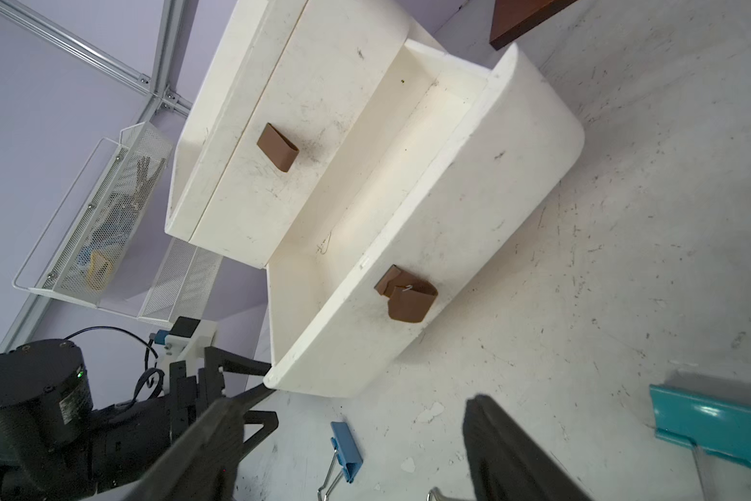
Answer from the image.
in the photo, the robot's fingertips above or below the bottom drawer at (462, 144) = below
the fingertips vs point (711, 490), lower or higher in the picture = higher
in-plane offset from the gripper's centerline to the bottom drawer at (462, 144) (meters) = right 0.058, then up 0.049
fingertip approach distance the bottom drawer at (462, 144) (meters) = 0.109
